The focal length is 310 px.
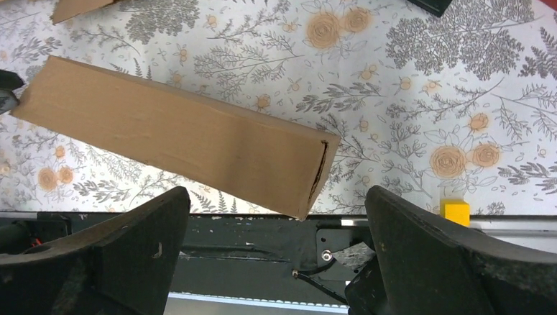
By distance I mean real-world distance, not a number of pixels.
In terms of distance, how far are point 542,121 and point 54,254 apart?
0.441 meters

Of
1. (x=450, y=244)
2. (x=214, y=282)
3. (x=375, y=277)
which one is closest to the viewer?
(x=450, y=244)

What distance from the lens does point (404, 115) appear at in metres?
0.374

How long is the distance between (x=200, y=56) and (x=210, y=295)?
345 millimetres

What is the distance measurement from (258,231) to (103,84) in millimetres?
268

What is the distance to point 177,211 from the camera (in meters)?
0.133

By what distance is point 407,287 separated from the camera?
10.2 centimetres

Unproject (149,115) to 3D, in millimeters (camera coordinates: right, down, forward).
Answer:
(-99, -32, 237)

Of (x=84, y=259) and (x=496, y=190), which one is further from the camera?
(x=496, y=190)

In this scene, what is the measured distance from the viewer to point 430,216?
0.102 meters

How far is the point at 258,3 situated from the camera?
40.3 centimetres

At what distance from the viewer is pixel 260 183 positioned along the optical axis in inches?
8.68

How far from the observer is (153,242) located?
108 millimetres

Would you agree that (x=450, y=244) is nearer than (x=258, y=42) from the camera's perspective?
Yes

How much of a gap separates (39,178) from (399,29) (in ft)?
1.977

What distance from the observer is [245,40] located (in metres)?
0.412

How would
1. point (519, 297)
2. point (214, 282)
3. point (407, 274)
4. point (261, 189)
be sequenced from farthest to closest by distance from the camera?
point (214, 282) > point (261, 189) > point (407, 274) > point (519, 297)

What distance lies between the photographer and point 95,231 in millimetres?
91

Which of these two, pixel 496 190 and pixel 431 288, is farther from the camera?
pixel 496 190

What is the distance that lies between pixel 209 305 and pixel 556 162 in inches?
18.88

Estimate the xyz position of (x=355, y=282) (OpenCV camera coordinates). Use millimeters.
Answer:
(71, 116, 288)

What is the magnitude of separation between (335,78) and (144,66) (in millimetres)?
278

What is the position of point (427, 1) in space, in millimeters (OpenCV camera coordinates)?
(164, -172, 337)
